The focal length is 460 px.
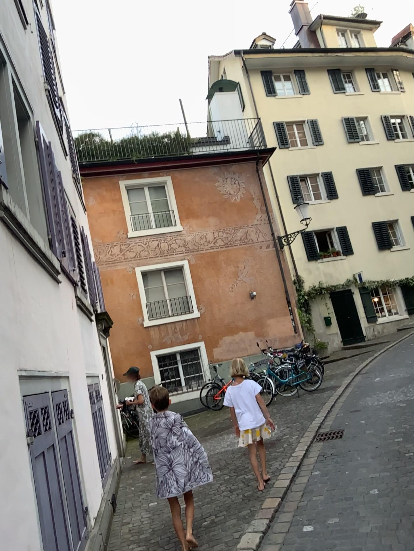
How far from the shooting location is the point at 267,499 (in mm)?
4211

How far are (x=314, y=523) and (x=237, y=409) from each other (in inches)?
54.0

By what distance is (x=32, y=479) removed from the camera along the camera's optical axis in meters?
2.26

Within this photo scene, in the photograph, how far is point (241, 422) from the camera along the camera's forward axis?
4.69 m

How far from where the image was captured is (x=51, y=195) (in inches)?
170

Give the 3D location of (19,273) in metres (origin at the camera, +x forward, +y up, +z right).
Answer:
(2.62, 0.00, -1.07)

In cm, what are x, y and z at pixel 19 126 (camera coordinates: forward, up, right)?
(372, 119, -152)

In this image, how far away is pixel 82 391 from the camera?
15.5ft

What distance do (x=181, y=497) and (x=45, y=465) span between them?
1.35 m

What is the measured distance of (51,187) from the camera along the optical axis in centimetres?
435

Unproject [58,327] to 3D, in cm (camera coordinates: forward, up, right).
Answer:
(372, -43, -121)

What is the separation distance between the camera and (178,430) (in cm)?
367

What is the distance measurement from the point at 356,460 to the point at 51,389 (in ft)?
10.6

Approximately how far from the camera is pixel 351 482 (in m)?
4.20

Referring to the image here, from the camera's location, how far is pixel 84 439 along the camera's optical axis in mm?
4305
